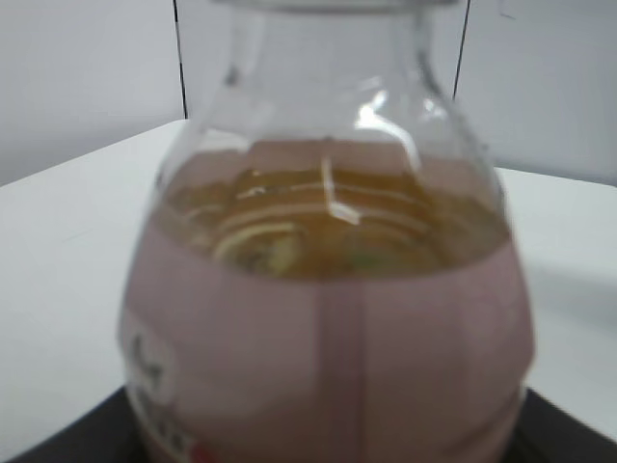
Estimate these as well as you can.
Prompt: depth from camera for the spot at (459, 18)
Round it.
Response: 0.43 m.

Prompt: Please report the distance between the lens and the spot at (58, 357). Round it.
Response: 0.23 m.

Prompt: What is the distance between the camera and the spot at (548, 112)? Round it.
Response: 0.42 m.

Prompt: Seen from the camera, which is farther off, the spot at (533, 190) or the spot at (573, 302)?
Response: The spot at (533, 190).

